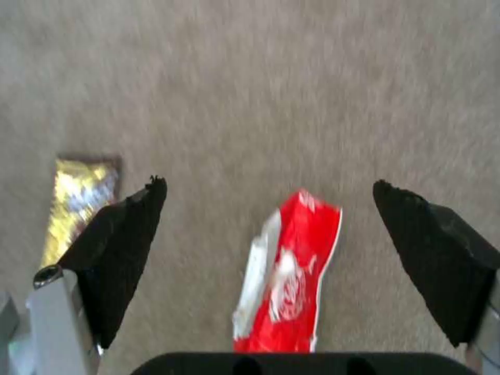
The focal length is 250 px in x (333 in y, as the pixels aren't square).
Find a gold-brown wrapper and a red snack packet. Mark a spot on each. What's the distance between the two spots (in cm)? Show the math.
Gold-brown wrapper: pixel (86, 186), depth ≈ 30.9 cm
Red snack packet: pixel (275, 318), depth ≈ 23.2 cm
Gap across the image ≈ 24.2 cm
Depth gap = 30.9 − 23.2 = 7.7 cm
Total distance = √(gap across the image² + depth gap²) = √(24.2² + 7.7²) = 25.4 cm
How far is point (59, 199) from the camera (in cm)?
30.5
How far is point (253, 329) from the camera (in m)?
0.234
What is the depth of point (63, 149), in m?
0.337
